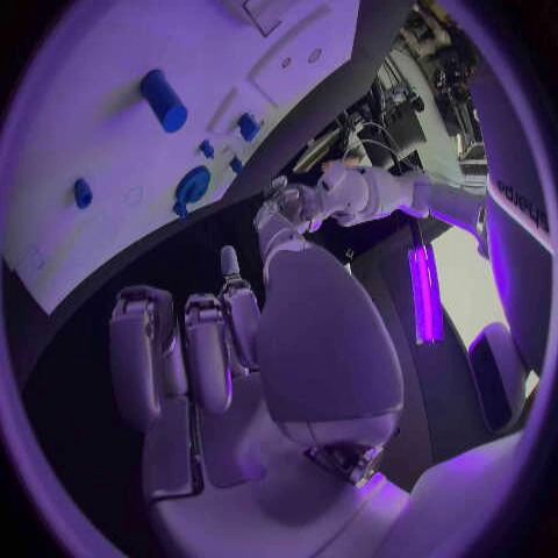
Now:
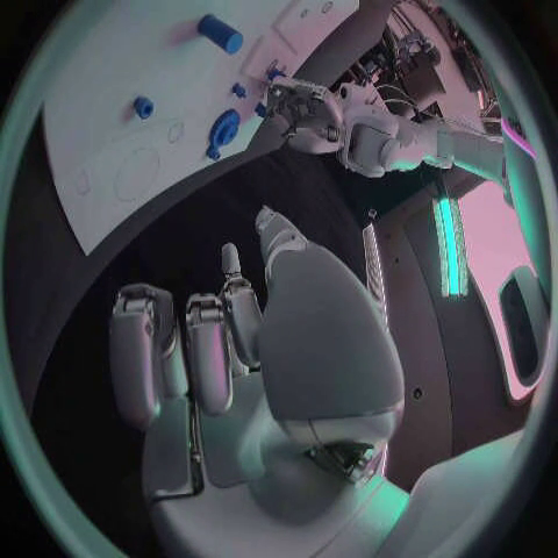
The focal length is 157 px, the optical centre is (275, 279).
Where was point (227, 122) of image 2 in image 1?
[195, 180]
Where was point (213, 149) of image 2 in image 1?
[179, 207]
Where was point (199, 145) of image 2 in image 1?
[164, 203]
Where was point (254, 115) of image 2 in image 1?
[227, 170]
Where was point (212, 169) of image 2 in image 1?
[182, 220]
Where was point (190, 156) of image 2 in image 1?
[154, 214]
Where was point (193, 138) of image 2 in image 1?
[156, 199]
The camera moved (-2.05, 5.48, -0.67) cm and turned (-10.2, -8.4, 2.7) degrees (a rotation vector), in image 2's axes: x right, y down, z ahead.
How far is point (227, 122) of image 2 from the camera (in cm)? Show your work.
In image 1: (195, 180)
Lens distortion: too large to triangulate
Estimated depth ~ 19.1 cm
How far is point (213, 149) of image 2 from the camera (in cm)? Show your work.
In image 1: (179, 207)
Lens distortion: too large to triangulate
Estimated depth ~ 22.3 cm
